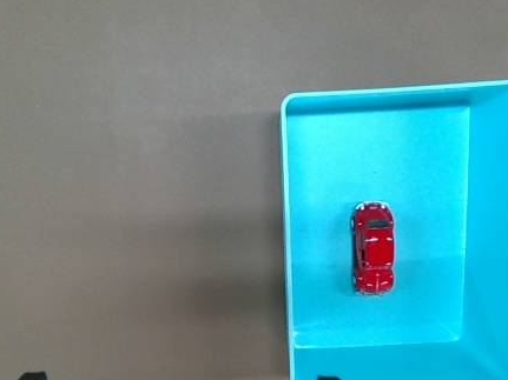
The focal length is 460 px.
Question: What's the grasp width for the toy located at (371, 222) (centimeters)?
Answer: 4.4

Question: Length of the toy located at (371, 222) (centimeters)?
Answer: 10.8

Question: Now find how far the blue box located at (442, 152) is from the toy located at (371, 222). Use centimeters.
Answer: 12.4

